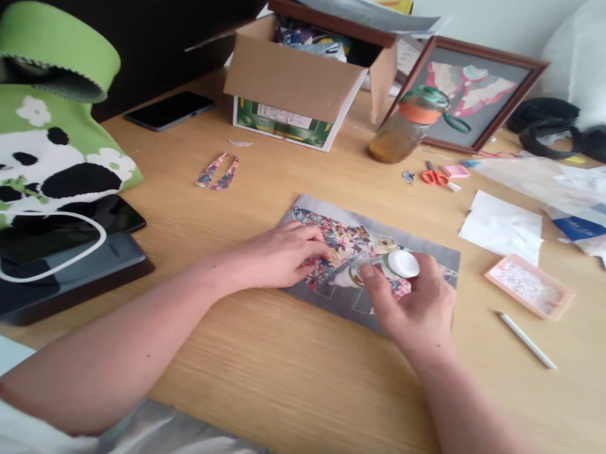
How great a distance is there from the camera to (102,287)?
28.2cm

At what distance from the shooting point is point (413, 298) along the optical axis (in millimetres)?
254

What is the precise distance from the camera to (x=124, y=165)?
322 millimetres

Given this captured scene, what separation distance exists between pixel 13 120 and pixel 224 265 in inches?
9.95

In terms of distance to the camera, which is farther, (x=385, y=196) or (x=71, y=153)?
(x=385, y=196)

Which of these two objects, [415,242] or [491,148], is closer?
[415,242]

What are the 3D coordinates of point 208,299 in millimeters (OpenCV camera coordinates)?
(-82, 83, 237)

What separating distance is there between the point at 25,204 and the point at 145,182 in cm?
13.9

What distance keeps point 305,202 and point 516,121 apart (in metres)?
0.71

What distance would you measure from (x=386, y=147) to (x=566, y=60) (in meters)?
0.66

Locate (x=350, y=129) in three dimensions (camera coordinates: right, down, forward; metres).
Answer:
(0.098, -0.276, 0.590)

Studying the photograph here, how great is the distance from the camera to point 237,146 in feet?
1.56

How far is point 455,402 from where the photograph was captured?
0.24 m

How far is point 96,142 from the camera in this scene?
30.1 centimetres

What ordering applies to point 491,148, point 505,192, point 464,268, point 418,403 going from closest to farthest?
1. point 418,403
2. point 464,268
3. point 505,192
4. point 491,148

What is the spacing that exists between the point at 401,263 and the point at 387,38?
18.25 inches

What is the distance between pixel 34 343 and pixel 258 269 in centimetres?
22.4

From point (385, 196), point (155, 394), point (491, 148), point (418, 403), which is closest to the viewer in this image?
point (155, 394)

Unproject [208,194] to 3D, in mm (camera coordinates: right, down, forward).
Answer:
(-139, -63, 392)

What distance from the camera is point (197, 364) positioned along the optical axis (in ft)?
0.86

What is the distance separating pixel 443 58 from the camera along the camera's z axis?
52.5 centimetres

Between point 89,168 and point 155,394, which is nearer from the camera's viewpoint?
point 155,394

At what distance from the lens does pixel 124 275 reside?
0.29 metres
